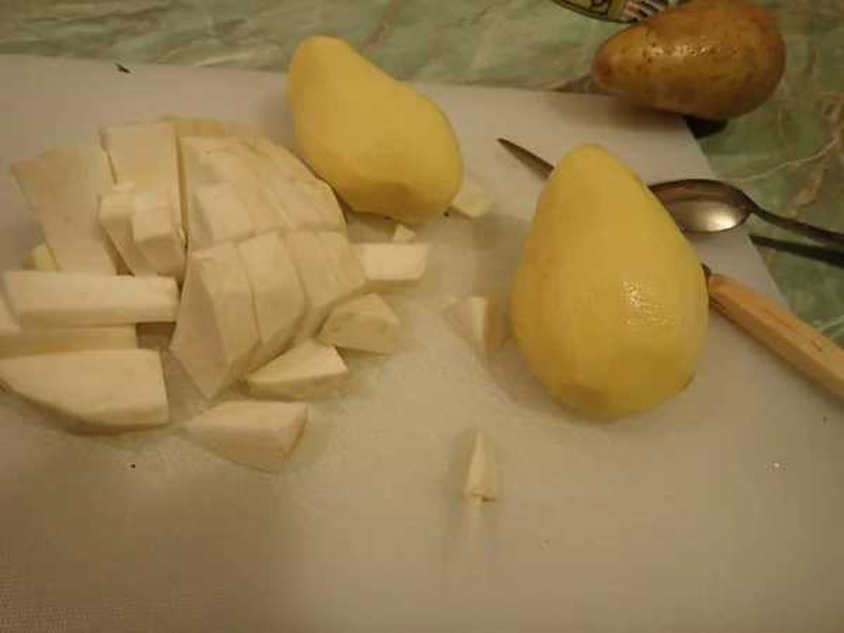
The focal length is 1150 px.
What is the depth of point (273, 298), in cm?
38.7
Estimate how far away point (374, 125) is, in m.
0.43
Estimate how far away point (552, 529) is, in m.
0.40
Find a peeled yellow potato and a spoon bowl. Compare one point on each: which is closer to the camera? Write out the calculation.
Peeled yellow potato: pixel (606, 291), depth ~ 38.8 cm
Spoon bowl: pixel (704, 204), depth ~ 49.5 cm
Compare the depths: 38.8 < 49.5
Answer: peeled yellow potato
